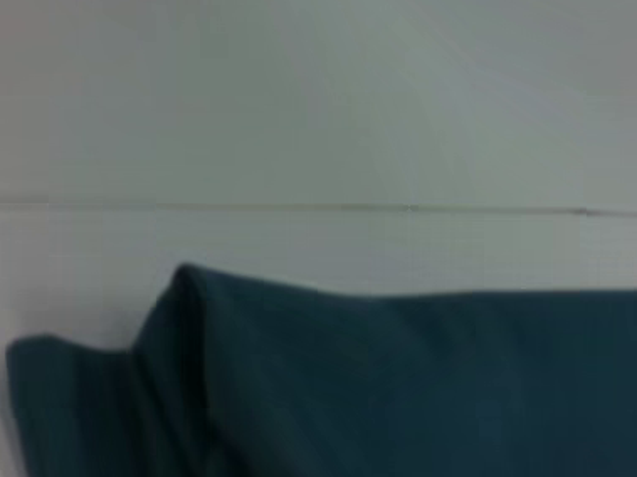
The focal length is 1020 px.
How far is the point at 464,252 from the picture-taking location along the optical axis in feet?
1.441

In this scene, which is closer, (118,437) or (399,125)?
(118,437)

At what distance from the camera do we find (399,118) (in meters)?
0.511

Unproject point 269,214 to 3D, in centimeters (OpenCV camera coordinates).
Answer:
(-1.9, -1.0, 40.2)

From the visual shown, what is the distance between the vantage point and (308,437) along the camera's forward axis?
30.6 cm

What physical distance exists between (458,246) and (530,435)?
10.2 centimetres

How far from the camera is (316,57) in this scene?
0.526m

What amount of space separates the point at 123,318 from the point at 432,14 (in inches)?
14.88

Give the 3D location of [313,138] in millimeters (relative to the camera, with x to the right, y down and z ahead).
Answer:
(-2, -45, 462)

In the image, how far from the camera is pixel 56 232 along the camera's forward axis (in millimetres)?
343

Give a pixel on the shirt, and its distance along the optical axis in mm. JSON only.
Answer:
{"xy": [397, 445], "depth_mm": 331}

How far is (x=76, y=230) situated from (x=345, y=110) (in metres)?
0.185

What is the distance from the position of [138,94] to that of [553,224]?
0.203 metres

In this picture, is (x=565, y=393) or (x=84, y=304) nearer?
(x=84, y=304)

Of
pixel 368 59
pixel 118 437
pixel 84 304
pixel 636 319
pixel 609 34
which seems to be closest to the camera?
pixel 118 437

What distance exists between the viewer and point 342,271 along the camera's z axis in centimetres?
39.4

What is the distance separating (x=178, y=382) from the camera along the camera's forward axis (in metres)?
0.287

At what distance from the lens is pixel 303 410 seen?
0.313m
